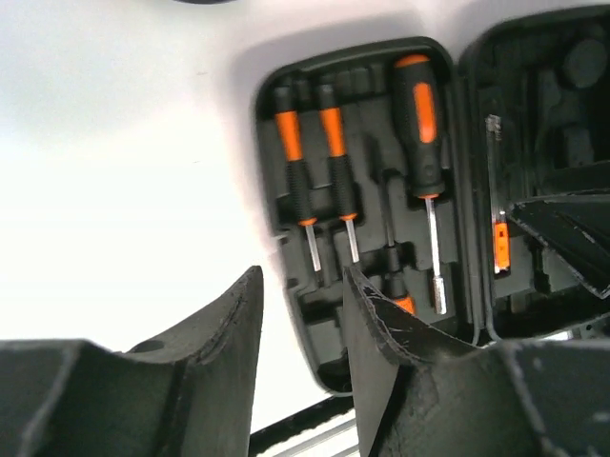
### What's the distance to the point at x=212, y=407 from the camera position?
about 2.7 inches

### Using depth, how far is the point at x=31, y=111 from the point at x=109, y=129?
about 1.9 inches

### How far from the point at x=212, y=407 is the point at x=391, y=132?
about 8.9 inches

